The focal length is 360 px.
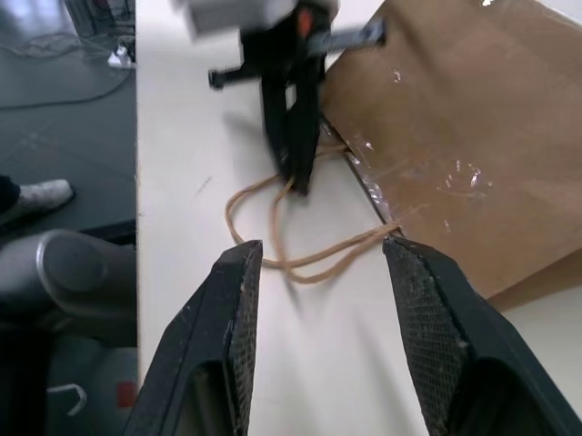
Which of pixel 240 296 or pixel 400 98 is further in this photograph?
pixel 400 98

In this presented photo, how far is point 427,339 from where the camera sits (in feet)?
0.232

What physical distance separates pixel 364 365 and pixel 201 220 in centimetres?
11.6

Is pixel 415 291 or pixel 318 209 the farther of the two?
pixel 318 209

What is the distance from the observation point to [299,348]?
0.164m

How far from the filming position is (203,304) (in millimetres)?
67

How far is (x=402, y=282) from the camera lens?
8.8 centimetres

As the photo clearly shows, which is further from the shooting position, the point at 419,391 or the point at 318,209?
the point at 318,209

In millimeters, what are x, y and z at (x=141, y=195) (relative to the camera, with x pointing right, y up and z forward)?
(-88, 13, 216)

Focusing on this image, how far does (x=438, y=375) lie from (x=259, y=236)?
142 millimetres

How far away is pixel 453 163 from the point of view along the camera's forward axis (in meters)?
0.179

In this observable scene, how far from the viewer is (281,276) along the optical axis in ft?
0.609

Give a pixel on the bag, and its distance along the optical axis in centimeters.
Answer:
(455, 136), 18.0 centimeters

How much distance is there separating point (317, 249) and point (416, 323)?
12.1 cm

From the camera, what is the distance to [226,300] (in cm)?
6.8

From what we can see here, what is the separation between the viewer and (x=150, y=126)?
25.2 cm

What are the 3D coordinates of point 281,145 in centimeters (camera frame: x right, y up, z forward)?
(-0.4, 4.3, 21.3)

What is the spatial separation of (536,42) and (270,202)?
0.493ft
